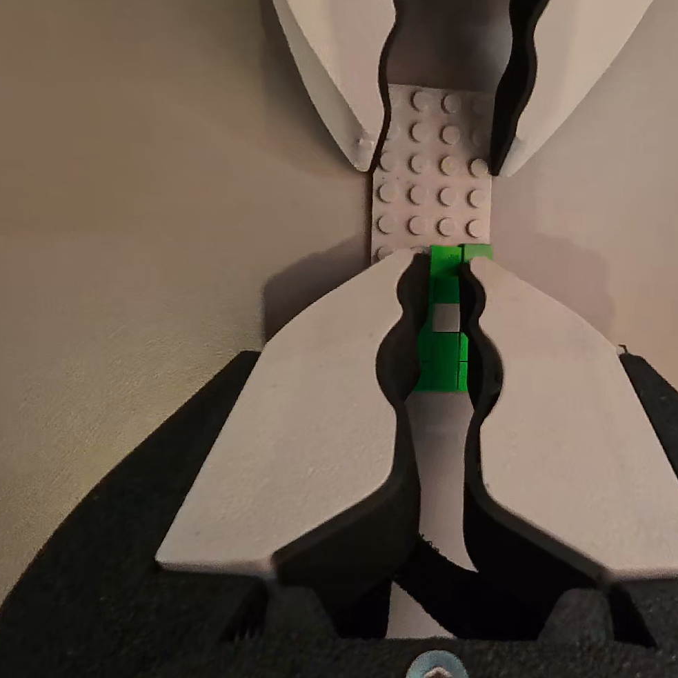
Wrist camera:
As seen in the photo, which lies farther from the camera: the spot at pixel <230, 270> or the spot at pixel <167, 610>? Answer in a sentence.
Given the spot at pixel <230, 270> and the spot at pixel <167, 610>, the farther one from the lens is the spot at pixel <230, 270>.
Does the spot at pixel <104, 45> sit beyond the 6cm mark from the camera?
yes
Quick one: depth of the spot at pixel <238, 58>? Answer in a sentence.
In this image, the depth of the spot at pixel <238, 58> is roughly 14.2cm.
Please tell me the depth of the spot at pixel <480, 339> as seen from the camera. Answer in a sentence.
The z-distance from the camera to the spot at pixel <480, 339> is 9.6cm.
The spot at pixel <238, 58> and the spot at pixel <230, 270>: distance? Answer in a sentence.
The estimated distance from the spot at pixel <230, 270> to the spot at pixel <238, 58> is 5.3cm.
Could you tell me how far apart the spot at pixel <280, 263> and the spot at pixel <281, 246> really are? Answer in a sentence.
The spot at pixel <280, 263> and the spot at pixel <281, 246> are 0.4cm apart.
